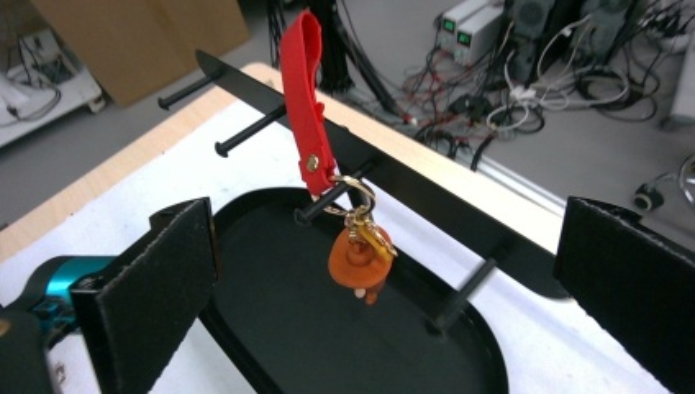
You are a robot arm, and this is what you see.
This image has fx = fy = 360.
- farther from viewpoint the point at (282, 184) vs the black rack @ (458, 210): The point at (282, 184)
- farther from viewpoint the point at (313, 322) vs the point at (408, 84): The point at (408, 84)
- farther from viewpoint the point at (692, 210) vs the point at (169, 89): The point at (169, 89)
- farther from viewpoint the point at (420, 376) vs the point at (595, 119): The point at (595, 119)
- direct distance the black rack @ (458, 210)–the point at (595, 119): 1.363 m
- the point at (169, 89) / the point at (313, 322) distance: 1.767 m
